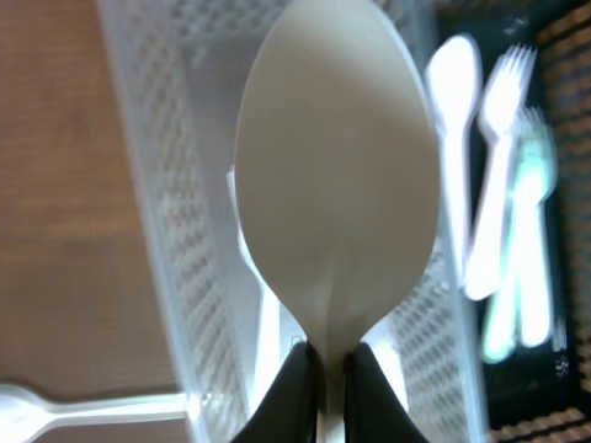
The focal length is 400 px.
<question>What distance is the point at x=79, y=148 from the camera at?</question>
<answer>242 mm</answer>
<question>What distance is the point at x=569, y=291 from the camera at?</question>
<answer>255 mm</answer>
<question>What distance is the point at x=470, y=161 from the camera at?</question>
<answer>254 mm</answer>
